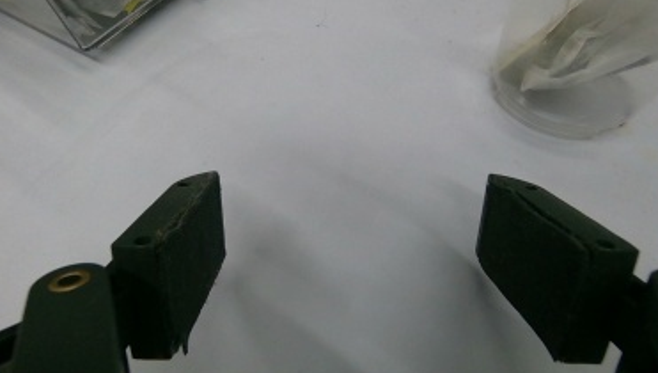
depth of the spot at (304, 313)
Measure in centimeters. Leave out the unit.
10.4

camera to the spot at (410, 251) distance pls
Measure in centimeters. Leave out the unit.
11.2

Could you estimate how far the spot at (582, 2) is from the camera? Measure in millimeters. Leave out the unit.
112

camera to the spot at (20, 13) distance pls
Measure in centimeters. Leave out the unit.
16.6

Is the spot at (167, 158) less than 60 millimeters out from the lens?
No.

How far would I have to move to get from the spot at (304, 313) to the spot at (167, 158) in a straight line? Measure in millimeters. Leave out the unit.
71

